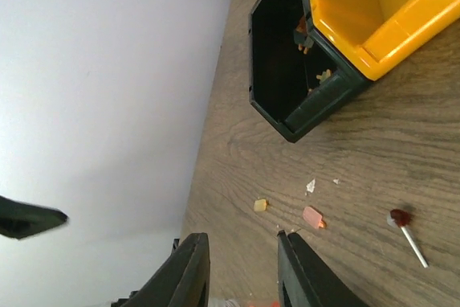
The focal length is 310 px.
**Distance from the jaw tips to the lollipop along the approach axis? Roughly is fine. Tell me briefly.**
The lollipop is 11 cm ahead.

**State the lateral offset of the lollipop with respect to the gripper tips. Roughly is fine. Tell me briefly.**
Something like 11 cm right.

